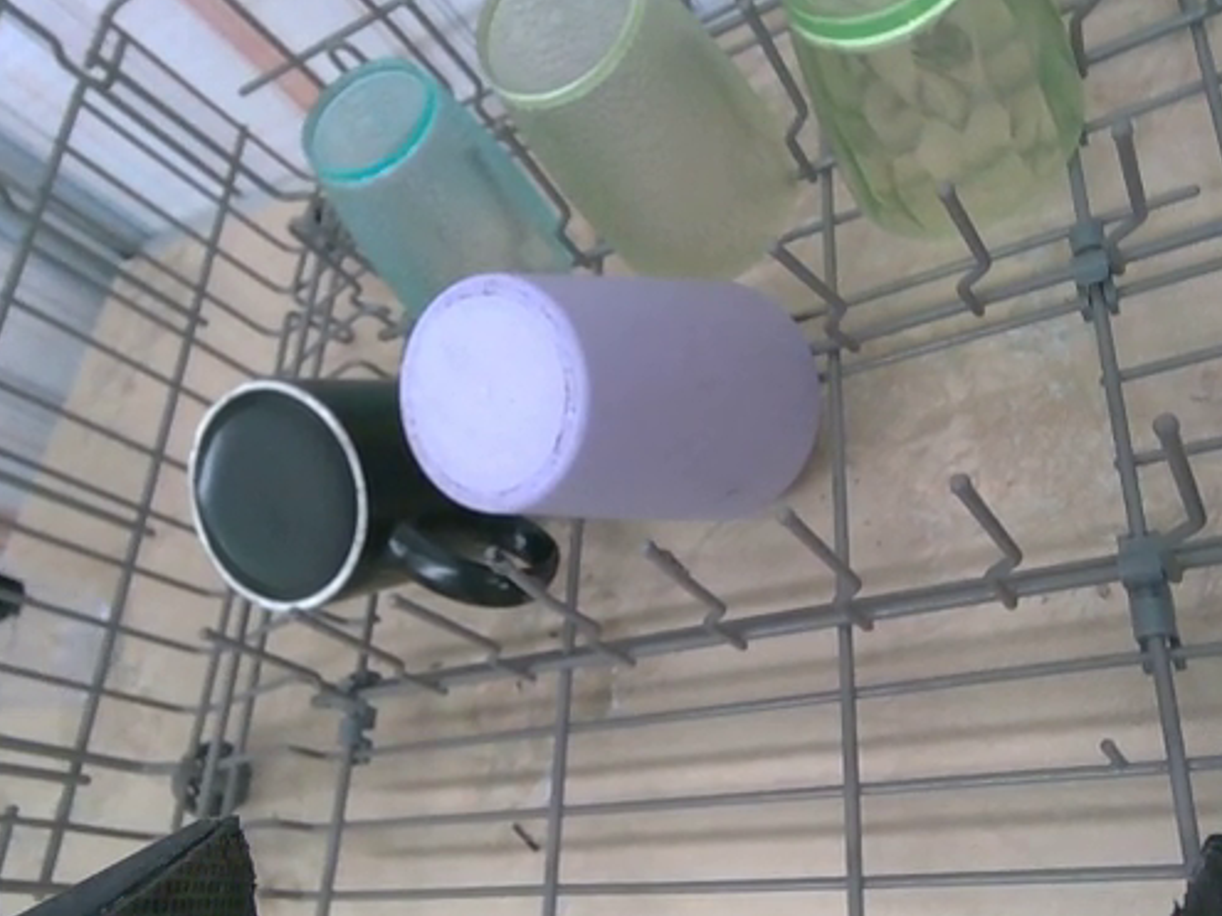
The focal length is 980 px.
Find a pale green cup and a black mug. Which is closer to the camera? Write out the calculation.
Pale green cup: at (625, 92), depth ≈ 28.4 cm
Black mug: at (295, 492), depth ≈ 32.8 cm
Comparison: 28.4 < 32.8
Answer: pale green cup
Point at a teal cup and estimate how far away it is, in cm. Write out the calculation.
Pixel: (418, 164)
Edges: (355, 249), (496, 141)
Apparent size = √((496 − 355)² + (249 − 141)²) = 178 px
True size ≈ 6.7 cm
Depth = focal length × true size / apparent size = 980 × 6.7 / 178 = 36.9 cm
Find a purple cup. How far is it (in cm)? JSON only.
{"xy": [603, 393], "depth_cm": 24.1}
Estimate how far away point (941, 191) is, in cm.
30.6
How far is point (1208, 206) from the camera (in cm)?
33.2
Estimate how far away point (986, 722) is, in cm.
30.6
